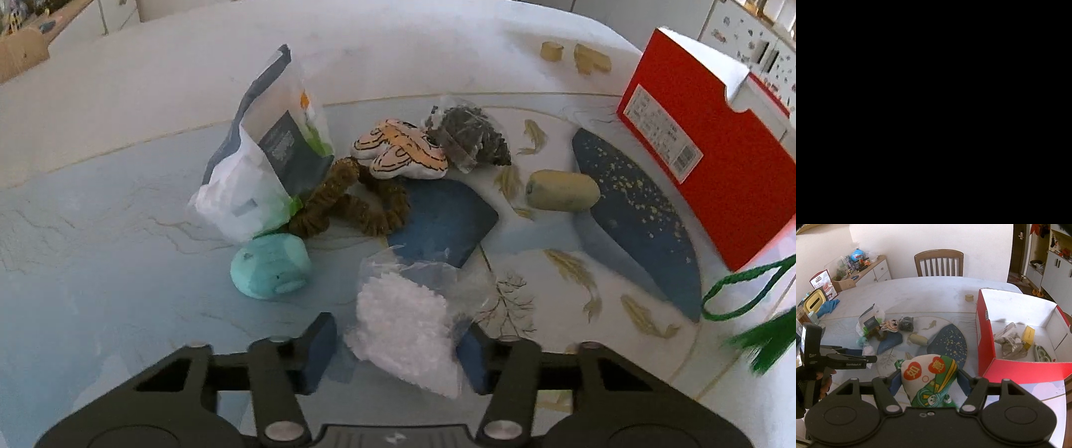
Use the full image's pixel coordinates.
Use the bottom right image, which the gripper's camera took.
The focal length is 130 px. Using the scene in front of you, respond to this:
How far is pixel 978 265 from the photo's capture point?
1.07 metres

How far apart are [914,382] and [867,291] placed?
2.255 ft

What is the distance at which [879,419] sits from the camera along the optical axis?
0.05 meters

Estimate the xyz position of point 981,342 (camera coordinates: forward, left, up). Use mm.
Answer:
(269, -111, -3)

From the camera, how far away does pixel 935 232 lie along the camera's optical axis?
854 mm

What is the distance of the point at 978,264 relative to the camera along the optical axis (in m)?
1.06

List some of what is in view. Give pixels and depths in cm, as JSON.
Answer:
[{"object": "box", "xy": [1018, 372], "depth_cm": 18.8}, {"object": "pouch", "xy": [930, 379], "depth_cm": 11.8}]

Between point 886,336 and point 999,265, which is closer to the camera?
point 886,336

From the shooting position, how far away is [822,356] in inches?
6.76

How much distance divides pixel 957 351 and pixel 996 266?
123.1cm

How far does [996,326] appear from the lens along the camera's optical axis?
349 mm

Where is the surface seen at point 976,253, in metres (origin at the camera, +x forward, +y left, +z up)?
(0.969, -0.443, 0.852)

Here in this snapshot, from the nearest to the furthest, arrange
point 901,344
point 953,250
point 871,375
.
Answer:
1. point 871,375
2. point 901,344
3. point 953,250

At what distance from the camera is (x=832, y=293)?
25.27 inches

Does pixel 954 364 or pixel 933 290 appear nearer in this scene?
pixel 954 364

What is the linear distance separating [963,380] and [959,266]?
3.935ft

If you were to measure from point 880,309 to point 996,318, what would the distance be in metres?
0.38

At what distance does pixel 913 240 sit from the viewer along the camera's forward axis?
0.93 metres
